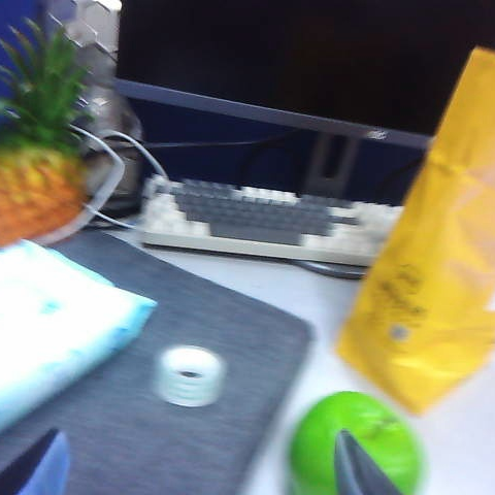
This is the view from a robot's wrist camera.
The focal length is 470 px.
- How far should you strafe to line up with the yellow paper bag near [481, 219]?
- Right by 7 in.
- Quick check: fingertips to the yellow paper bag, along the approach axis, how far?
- About 9 in.
